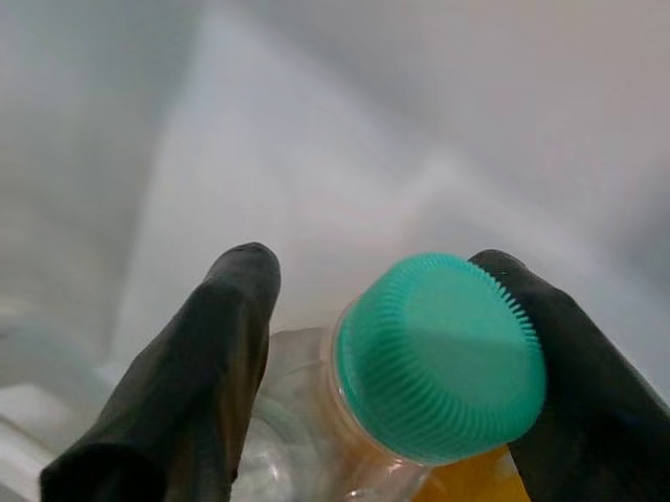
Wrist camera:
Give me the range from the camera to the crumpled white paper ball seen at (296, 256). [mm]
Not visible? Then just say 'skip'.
skip

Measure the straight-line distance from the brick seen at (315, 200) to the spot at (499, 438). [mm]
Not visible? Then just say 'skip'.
skip

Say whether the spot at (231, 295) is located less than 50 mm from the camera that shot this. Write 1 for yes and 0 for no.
0

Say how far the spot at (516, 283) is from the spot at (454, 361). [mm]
28 mm

